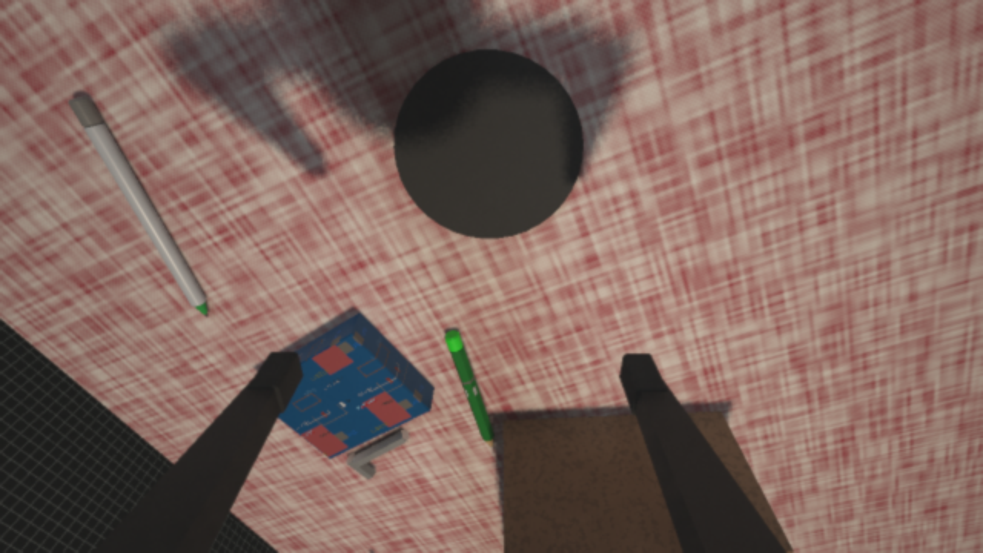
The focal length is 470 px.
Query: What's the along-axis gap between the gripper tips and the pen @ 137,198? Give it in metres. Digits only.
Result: 0.108
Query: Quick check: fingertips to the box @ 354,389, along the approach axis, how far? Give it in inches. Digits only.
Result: 3.8
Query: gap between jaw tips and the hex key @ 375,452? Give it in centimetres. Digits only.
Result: 22.0
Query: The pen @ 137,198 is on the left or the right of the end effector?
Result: left
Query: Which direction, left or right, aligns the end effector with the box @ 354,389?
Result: left
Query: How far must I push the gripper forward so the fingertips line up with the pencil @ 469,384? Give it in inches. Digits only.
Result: 4.3
